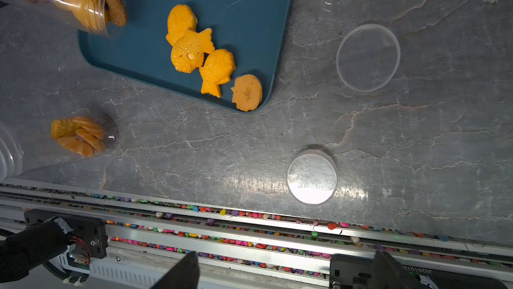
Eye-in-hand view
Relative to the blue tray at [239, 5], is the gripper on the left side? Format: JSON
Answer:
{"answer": false}
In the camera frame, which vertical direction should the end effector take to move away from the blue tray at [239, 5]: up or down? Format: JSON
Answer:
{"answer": "down"}
